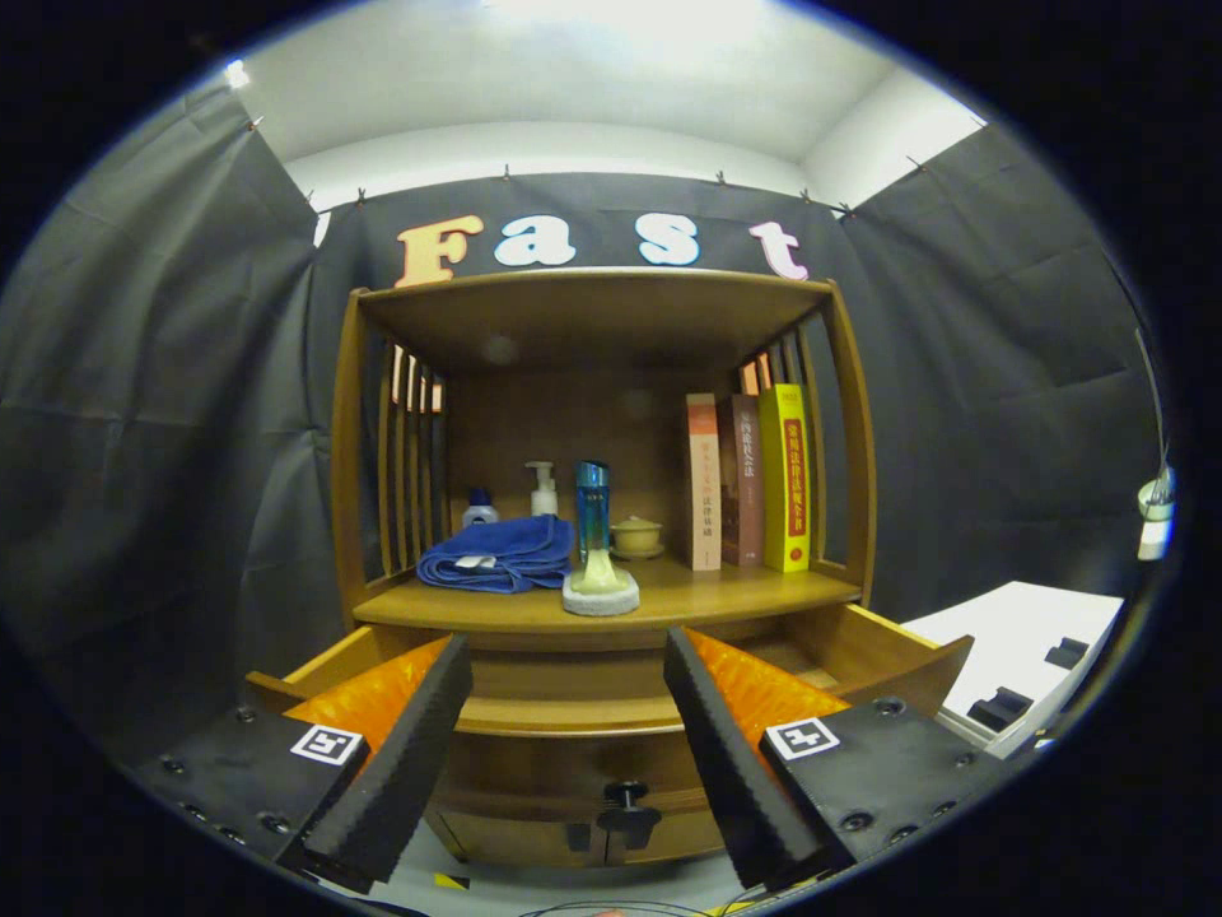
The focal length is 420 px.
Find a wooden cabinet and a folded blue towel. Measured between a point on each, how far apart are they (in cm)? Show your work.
Wooden cabinet: at (603, 320), depth: about 54.0 cm
Folded blue towel: at (498, 553), depth: about 52.2 cm
Offset across the image: about 38.7 cm
Depth offset = 54.0 - 52.2 = 1.8 cm
Straight-line distance = sqrt(offset across the image^2 + depth offset^2) = sqrt(38.7^2 + 1.8^2) = 38.7 cm
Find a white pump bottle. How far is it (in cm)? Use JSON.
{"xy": [541, 489], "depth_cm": 73.7}
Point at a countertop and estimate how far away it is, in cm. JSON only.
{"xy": [730, 592], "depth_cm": 43.7}
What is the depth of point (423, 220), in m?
1.219
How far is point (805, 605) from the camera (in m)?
0.369
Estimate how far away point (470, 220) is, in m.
1.214
